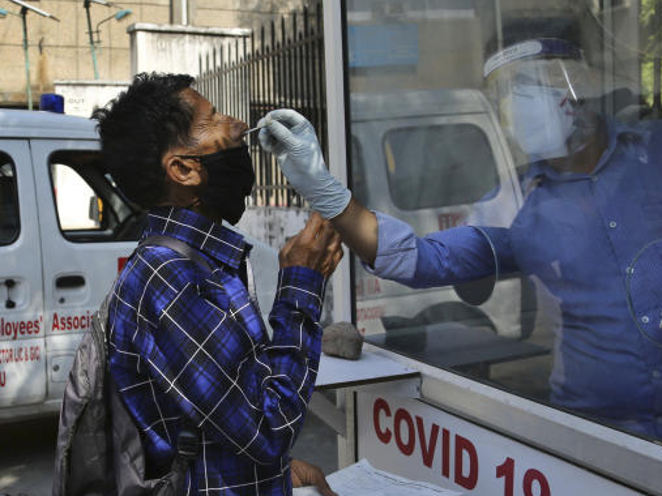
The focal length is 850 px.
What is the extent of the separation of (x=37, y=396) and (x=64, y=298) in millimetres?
602

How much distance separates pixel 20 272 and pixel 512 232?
342 centimetres

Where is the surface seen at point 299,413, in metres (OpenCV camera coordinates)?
(-0.06, 0.29, 1.51)

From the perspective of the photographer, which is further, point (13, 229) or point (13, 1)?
point (13, 1)

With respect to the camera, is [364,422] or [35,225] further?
[35,225]

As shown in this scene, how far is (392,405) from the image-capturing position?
2465 millimetres

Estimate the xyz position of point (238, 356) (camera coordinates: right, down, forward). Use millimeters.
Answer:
(-161, 188, 1463)

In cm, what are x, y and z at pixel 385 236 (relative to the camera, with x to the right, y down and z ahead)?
(13, -3, 208)

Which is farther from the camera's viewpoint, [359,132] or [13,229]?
[13,229]

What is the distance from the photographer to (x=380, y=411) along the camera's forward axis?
2527 mm

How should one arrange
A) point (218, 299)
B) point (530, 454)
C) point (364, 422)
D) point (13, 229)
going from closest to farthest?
point (218, 299) < point (530, 454) < point (364, 422) < point (13, 229)

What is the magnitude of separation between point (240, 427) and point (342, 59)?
4.98 feet

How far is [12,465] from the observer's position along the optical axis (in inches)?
203

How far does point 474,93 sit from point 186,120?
1.15 meters

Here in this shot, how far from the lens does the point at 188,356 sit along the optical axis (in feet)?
4.67

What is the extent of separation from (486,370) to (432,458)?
0.29 meters

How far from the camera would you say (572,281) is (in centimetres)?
202

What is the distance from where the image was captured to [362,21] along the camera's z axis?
8.57 ft

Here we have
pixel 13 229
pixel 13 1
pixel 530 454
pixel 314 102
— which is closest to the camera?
pixel 530 454

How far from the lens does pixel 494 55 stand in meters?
2.31

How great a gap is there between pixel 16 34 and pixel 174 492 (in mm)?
15628

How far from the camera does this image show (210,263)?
5.14 feet

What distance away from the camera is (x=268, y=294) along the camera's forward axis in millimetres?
5451
